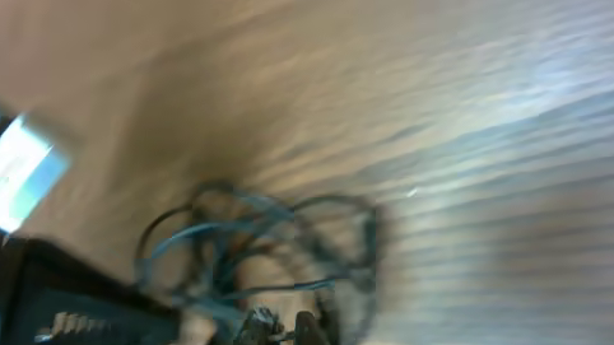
Question: checking depth order, the spot at (487, 45) or the spot at (268, 250) nearer the camera?
Answer: the spot at (487, 45)

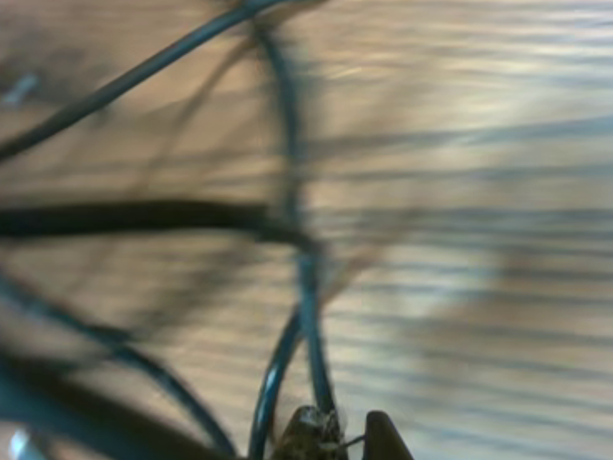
Question: checking depth order, the spot at (587, 295) or the spot at (373, 157) nearer the camera?
Answer: the spot at (587, 295)

